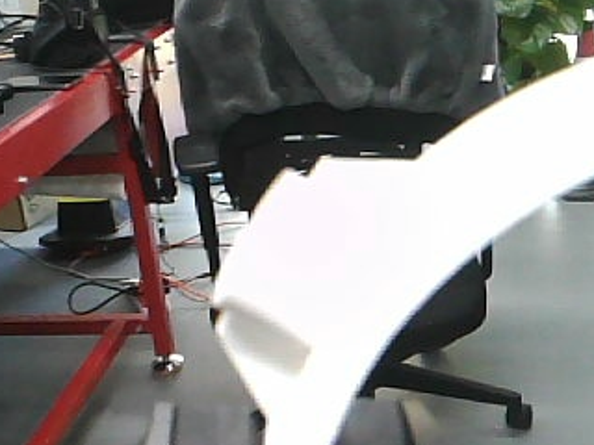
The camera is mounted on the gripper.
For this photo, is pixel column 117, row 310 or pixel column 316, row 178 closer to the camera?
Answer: Pixel column 316, row 178, it seems.
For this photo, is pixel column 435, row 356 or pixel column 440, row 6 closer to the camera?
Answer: Pixel column 440, row 6, it seems.
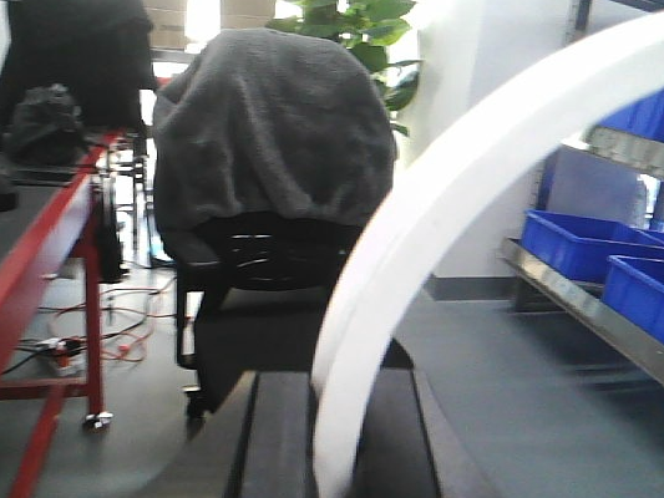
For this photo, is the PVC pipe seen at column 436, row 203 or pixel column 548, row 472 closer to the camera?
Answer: The PVC pipe seen at column 436, row 203, it seems.
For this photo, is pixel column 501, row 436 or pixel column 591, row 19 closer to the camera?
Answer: Pixel column 501, row 436, it seems.
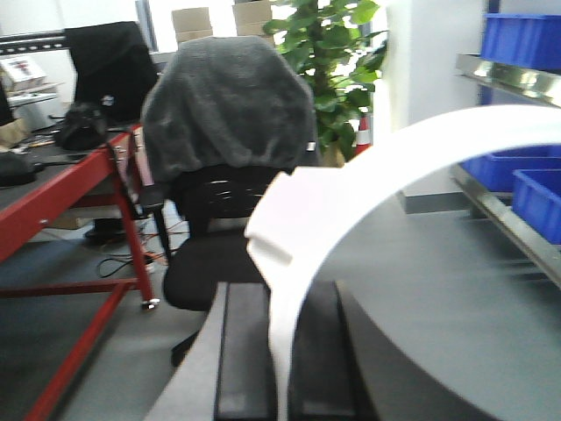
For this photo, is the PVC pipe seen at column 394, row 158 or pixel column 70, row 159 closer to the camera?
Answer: The PVC pipe seen at column 394, row 158, it seems.
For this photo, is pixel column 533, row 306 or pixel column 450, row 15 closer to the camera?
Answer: Pixel column 533, row 306, it seems.
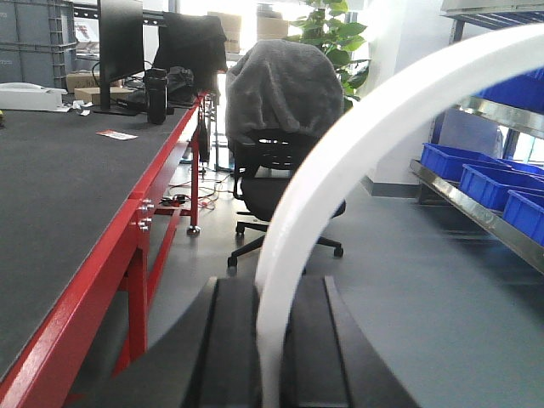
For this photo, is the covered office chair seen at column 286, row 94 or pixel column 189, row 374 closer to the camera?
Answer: Pixel column 189, row 374, it seems.
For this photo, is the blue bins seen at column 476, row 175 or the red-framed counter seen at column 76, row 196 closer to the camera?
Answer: The red-framed counter, it seems.
